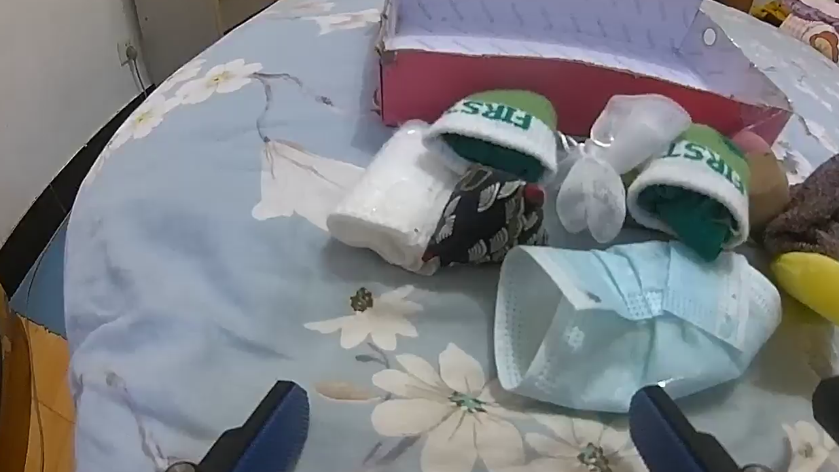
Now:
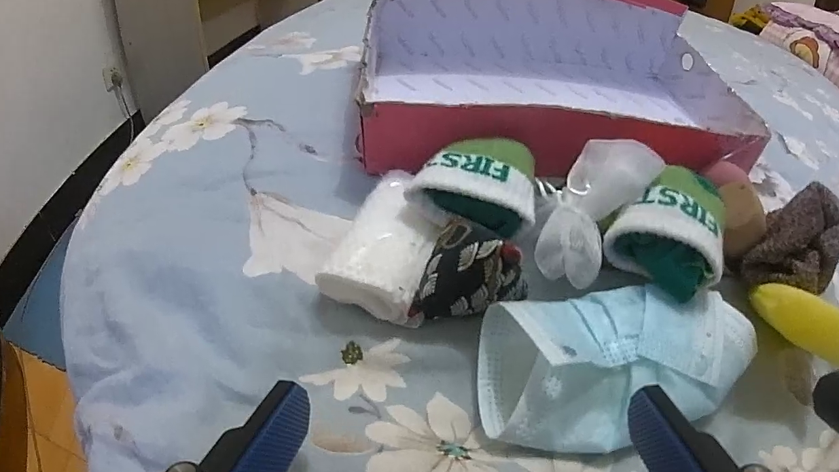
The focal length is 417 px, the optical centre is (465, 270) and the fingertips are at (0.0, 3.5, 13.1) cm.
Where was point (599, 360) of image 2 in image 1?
[623, 311]
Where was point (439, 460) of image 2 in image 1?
[450, 411]
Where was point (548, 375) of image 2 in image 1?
[570, 325]
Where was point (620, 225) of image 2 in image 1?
[645, 178]
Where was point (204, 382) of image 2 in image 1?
[206, 328]
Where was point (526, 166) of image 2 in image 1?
[548, 118]
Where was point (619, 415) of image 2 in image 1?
[643, 373]
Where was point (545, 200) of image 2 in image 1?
[568, 153]
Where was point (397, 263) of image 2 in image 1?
[413, 207]
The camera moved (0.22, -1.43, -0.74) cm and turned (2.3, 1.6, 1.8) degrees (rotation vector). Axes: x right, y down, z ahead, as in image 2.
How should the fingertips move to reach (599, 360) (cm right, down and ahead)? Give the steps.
In image 1: (623, 311)
Lens distortion: too large to triangulate
Estimated depth ≈ 13.9 cm
Right of the camera ≈ 4.7 cm
Down from the camera ≈ 3.2 cm
Offset = (right, down, depth) − fingertips = (4.7, 3.2, 13.9) − (0.0, 3.5, 13.1) = (4.7, -0.3, 0.8) cm
Between the fingers? maybe
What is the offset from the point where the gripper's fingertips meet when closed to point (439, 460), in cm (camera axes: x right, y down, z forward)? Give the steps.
In image 1: (450, 411)
Lens distortion: too large to triangulate
Estimated depth ≈ 12.4 cm
Right of the camera ≈ -0.8 cm
Down from the camera ≈ 6.1 cm
Offset = (right, down, depth) − fingertips = (-0.8, 6.1, 12.4) − (0.0, 3.5, 13.1) = (-0.8, 2.6, -0.7) cm
Between the fingers? no
